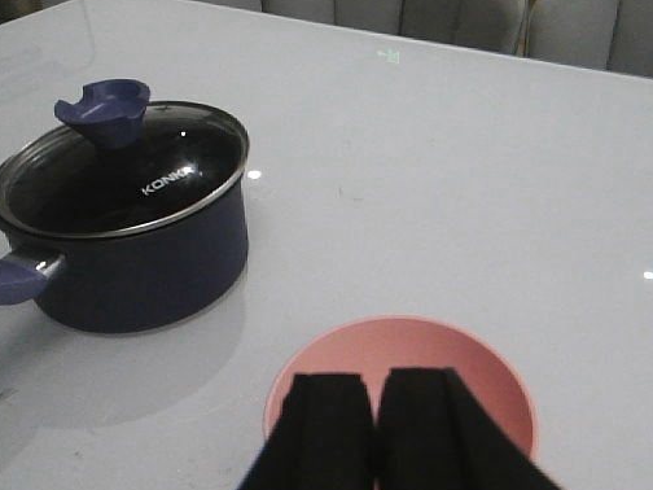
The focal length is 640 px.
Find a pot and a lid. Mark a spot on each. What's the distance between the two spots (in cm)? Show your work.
Pot: at (118, 209), depth ≈ 40.2 cm
Lid: at (80, 183), depth ≈ 42.5 cm
Offset across the image ≈ 3.8 cm
Depth offset = 42.5 − 40.2 = 2.3 cm
Straight-line distance = √(offset across the image² + depth offset²) = √(3.8² + 2.3²) = 4.4 cm
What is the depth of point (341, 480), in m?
0.081
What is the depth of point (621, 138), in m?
0.670
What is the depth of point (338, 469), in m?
0.083
